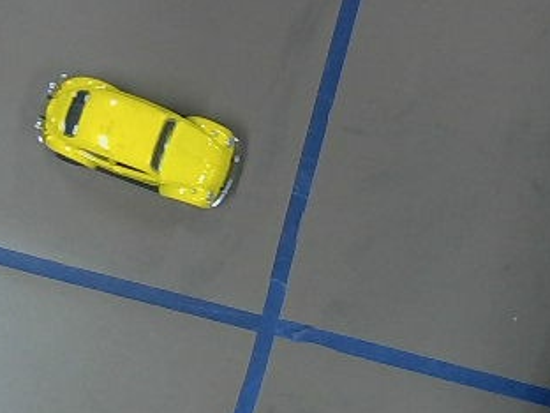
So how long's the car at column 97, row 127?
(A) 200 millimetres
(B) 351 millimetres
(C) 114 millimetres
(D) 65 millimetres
(C) 114 millimetres
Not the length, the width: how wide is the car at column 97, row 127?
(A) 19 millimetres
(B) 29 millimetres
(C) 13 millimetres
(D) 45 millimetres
(D) 45 millimetres
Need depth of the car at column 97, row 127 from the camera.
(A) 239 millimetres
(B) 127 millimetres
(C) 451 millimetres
(C) 451 millimetres
